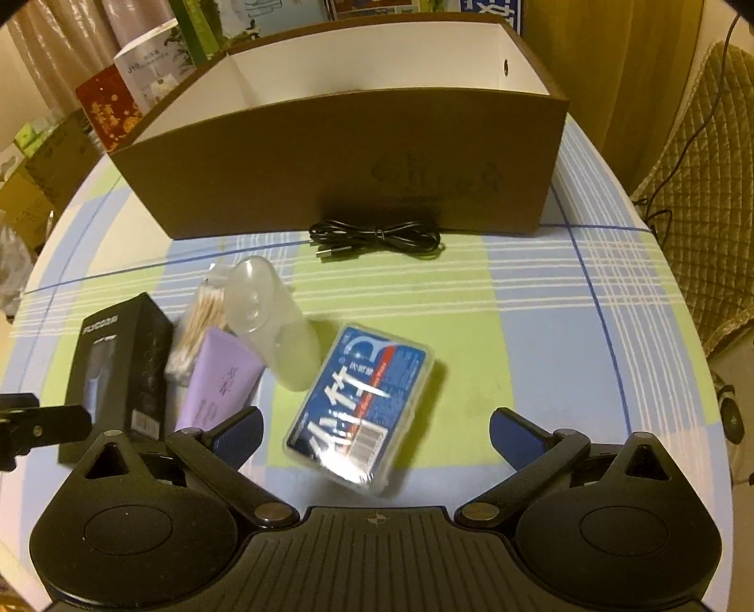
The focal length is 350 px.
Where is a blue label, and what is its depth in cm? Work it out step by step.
Pixel: (361, 410)
Edges: (326, 468), (385, 338)
Size in the image = √((385 - 326)² + (468 - 338)²) = 143 px
True size ≈ 7.6 cm
Distance = focal length × true size / size in the image = 350 × 7.6 / 143 = 18.6 cm
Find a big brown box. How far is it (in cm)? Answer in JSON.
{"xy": [340, 165], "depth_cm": 21.6}
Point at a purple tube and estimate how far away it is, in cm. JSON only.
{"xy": [219, 382], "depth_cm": 20.2}
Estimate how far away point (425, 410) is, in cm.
20.0
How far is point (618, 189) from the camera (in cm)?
26.4
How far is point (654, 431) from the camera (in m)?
0.164
